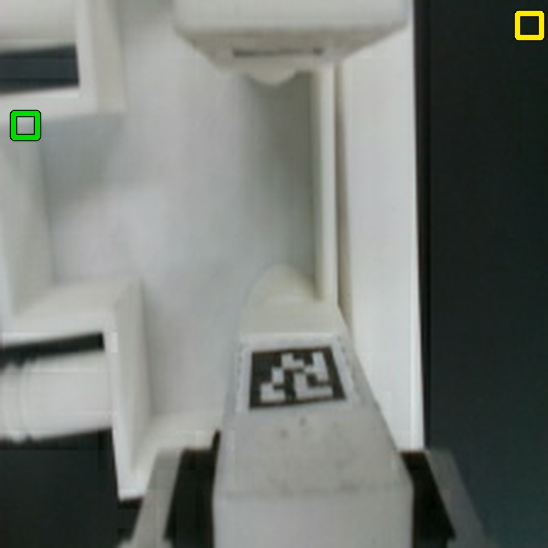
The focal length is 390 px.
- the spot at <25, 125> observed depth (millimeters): 129
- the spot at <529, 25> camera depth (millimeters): 138
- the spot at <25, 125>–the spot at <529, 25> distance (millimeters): 176
